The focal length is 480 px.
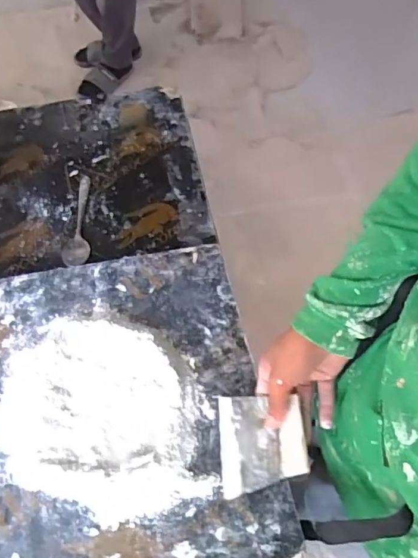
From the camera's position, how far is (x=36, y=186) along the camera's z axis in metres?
0.75

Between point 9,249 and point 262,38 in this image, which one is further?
point 262,38

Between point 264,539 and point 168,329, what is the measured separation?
10.61 inches

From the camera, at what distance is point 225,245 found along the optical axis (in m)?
1.65

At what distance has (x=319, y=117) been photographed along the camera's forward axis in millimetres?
2045

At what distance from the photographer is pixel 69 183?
760 millimetres

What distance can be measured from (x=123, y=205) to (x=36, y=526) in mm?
463

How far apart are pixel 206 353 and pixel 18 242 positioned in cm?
33.3

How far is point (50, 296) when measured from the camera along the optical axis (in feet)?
2.09

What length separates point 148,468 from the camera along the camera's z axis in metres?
0.50

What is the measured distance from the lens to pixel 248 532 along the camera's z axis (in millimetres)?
496

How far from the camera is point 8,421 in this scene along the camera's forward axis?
0.54 m

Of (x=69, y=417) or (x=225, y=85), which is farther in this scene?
(x=225, y=85)

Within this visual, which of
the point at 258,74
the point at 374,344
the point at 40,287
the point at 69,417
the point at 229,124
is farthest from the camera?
the point at 258,74

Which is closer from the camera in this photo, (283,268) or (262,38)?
(283,268)

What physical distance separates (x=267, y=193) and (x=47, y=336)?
50.44 inches

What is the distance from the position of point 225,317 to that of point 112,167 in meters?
0.33

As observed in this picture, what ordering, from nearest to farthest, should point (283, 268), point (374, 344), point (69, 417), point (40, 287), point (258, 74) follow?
1. point (374, 344)
2. point (69, 417)
3. point (40, 287)
4. point (283, 268)
5. point (258, 74)

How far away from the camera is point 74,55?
6.950 feet

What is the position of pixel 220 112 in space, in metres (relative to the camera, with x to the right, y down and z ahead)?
(0.037, -0.632, 1.905)

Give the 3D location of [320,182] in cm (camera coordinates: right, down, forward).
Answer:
(39.2, -34.1, 181.2)

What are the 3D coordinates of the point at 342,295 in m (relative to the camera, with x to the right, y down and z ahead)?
(0.122, 0.017, 0.459)

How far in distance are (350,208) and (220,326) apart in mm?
1291
